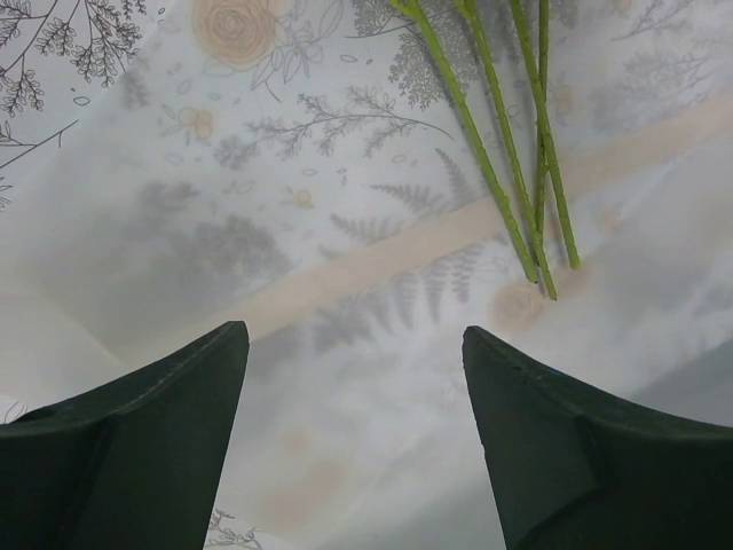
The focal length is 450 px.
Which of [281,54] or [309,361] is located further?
[309,361]

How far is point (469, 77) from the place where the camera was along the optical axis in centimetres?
24.9

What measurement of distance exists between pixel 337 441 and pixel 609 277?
219 mm

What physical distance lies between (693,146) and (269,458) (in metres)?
0.35

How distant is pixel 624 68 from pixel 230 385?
283 mm

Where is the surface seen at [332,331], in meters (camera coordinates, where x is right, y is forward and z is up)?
(-0.016, 0.281, -0.033)

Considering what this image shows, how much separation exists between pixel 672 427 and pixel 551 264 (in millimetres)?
246

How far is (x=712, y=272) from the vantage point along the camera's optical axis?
0.32 m

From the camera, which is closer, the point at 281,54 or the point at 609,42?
the point at 281,54

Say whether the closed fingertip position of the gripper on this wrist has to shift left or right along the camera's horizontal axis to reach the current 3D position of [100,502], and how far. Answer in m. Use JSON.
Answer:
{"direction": "left", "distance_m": 0.037}

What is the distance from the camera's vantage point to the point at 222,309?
264mm

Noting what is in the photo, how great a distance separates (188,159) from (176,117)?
21 millimetres

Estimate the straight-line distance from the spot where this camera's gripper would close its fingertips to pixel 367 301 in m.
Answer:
0.13

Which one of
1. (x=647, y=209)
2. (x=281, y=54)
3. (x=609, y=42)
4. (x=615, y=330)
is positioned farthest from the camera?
(x=615, y=330)

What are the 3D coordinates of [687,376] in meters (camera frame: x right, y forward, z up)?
(0.260, 0.349, -0.077)

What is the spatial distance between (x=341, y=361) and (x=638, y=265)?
215 mm

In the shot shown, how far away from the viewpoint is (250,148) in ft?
0.79

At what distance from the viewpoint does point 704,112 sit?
282mm

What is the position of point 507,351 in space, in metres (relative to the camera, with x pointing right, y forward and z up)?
(0.038, 0.114, -0.018)

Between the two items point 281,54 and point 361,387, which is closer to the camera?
point 281,54

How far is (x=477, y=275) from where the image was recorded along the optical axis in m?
0.29

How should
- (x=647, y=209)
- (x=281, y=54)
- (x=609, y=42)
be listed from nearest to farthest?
(x=281, y=54), (x=609, y=42), (x=647, y=209)

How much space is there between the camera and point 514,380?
100 mm

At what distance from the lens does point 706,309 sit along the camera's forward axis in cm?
33.2

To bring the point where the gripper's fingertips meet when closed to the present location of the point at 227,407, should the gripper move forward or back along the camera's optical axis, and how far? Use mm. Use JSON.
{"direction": "back", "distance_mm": 20}

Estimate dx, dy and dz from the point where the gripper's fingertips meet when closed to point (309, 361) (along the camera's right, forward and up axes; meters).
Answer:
(-0.029, 0.136, -0.034)

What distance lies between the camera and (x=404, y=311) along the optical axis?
28.6 cm
